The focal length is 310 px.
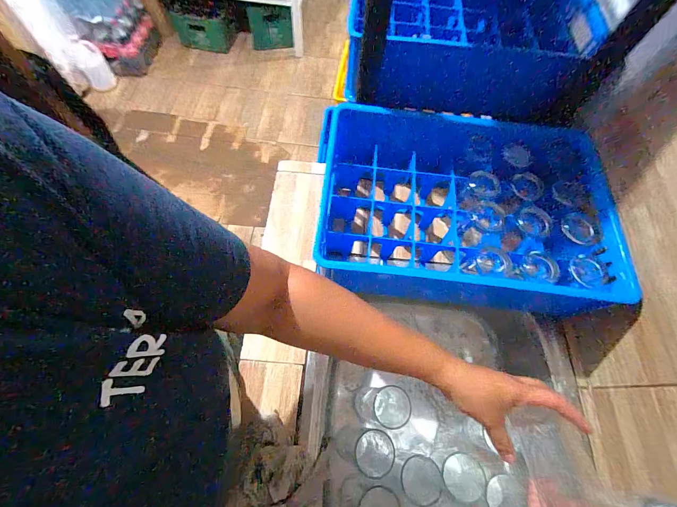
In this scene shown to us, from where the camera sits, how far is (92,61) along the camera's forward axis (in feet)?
6.047

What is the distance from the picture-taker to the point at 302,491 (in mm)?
441

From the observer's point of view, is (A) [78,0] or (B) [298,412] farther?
(A) [78,0]

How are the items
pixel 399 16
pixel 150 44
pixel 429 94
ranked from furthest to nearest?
pixel 150 44 → pixel 429 94 → pixel 399 16

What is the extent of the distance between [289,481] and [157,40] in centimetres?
250.9

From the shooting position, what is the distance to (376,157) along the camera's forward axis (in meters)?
0.617

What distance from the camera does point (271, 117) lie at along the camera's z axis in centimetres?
197.5

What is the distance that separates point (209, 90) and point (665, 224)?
89.37 inches

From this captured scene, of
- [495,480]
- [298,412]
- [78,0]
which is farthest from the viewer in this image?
[78,0]

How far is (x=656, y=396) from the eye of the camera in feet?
1.391

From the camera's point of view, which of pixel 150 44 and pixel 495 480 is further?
pixel 150 44

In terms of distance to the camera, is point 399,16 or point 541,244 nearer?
point 541,244

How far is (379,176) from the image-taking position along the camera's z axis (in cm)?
64.0

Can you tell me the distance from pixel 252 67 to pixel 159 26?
579mm

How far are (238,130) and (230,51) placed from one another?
2.253 feet

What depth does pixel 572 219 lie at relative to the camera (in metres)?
0.535

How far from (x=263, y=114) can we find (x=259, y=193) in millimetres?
593

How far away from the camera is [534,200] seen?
55.2cm

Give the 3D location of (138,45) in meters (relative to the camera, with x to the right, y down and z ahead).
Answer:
(-1.228, -1.274, 1.902)

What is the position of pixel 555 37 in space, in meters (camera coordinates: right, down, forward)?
(0.492, -0.491, 0.703)

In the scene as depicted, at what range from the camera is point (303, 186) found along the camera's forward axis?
2.213 feet

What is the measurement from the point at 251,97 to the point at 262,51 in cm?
51.2

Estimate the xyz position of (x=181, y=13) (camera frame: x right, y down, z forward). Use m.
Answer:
(-0.998, -1.530, 1.975)
